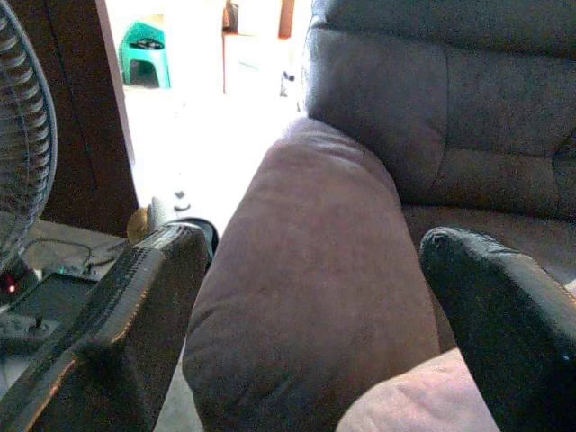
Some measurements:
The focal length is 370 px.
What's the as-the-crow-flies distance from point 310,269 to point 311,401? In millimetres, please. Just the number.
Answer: 122
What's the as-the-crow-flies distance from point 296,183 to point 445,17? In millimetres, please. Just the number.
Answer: 437
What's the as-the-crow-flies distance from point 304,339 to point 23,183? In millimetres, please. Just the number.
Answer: 268
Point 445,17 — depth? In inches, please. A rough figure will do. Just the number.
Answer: 26
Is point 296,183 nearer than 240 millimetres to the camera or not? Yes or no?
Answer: No.
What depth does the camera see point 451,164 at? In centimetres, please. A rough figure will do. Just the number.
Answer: 72
